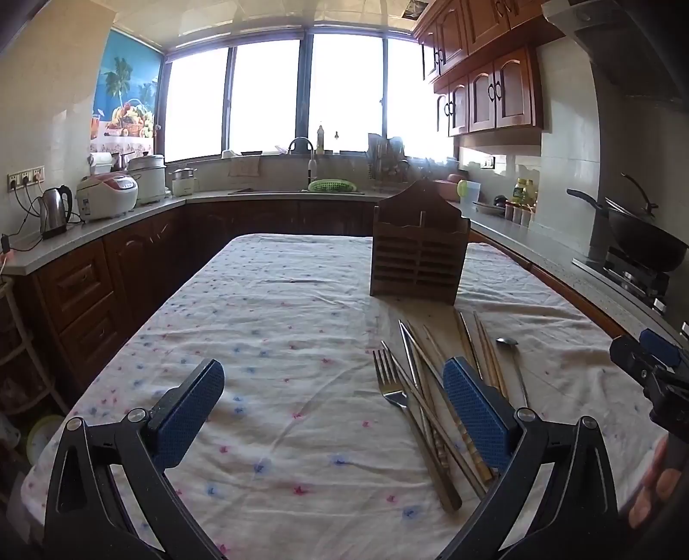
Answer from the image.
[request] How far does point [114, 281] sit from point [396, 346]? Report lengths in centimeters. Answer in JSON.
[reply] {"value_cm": 111.0}
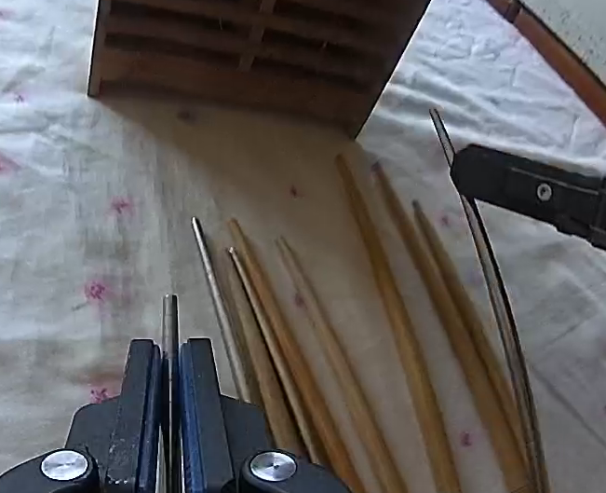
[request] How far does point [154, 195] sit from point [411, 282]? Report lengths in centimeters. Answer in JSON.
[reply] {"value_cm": 11.4}
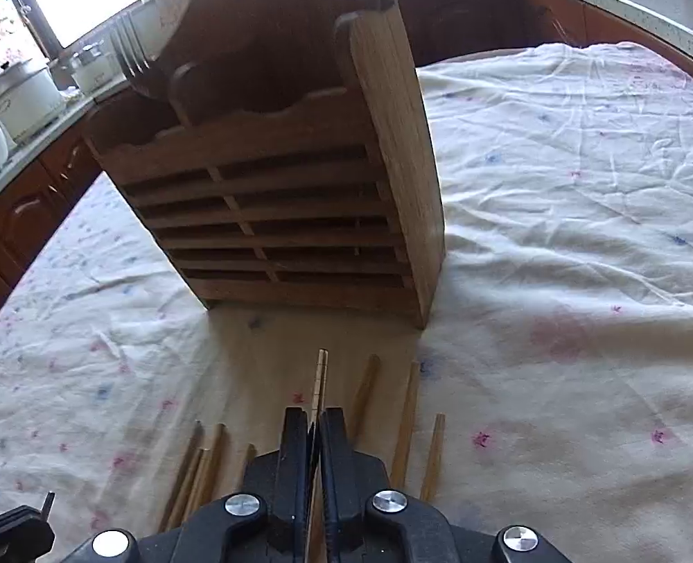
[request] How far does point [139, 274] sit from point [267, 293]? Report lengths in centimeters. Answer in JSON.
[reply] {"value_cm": 15.0}
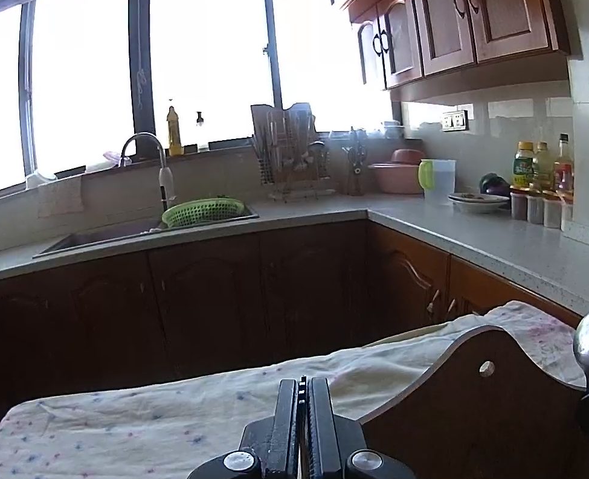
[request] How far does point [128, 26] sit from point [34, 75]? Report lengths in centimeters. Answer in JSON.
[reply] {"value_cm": 56.3}
